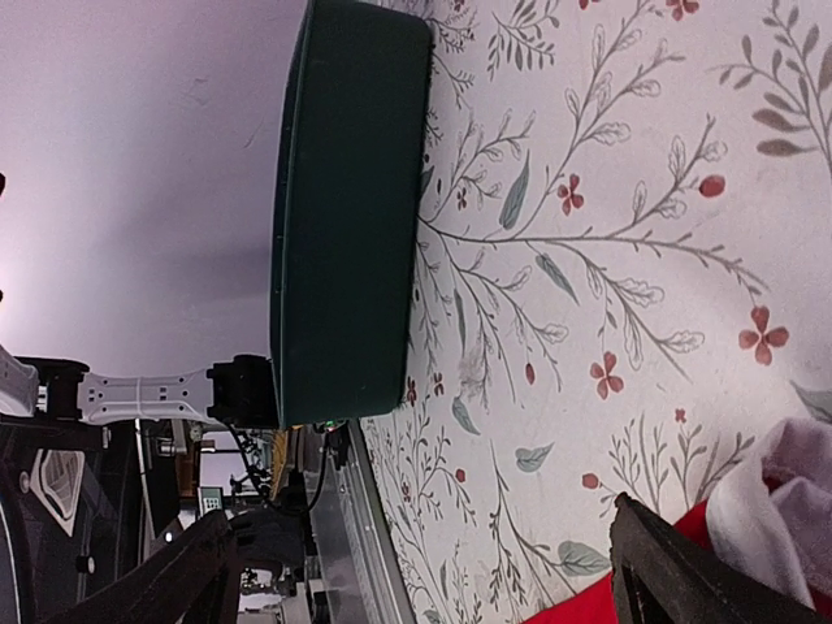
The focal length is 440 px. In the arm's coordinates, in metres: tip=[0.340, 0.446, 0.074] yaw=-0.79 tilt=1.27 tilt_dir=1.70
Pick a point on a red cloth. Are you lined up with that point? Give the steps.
Red cloth: at (590, 607)
Spot straight below the gripper: (624, 491)
Gap right in the image ≈ -0.010 m
Gap up in the image ≈ -0.045 m
Image right, in the arm's axes = (cos(yaw), sin(yaw)) = (cos(-0.79), sin(-0.79)) = (0.704, -0.710)
Image up, in the arm's axes = (-sin(yaw), cos(yaw)) = (0.710, 0.704)
Move = gap right × image right + gap up × image up = -0.010 × (0.704, -0.710) + (-0.045) × (0.710, 0.704) = (-0.039, -0.025) m
New position = tip + move = (0.340, 0.446) + (-0.039, -0.025) = (0.301, 0.421) m
Length of the move = √((-0.039)² + (-0.025)²) = 0.046 m
Lined up (within 0.02 m)? 0.046 ≥ 0.02, so no
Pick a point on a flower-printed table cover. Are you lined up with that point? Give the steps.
Flower-printed table cover: at (622, 293)
Spot straight below the gripper: (624, 491)
Gap right in the image ≈ 0.004 m
Gap up in the image ≈ 0.059 m
Image right, in the arm's axes = (cos(yaw), sin(yaw)) = (cos(-0.79), sin(-0.79)) = (0.704, -0.710)
Image up, in the arm's axes = (-sin(yaw), cos(yaw)) = (0.710, 0.704)
Move = gap right × image right + gap up × image up = 0.004 × (0.704, -0.710) + 0.059 × (0.710, 0.704) = (0.045, 0.039) m
New position = tip + move = (0.340, 0.446) + (0.045, 0.039) = (0.385, 0.485) m
Length of the move = √(0.045² + 0.039²) = 0.060 m
Lined up (within 0.02 m)? 0.060 ≥ 0.02, so no
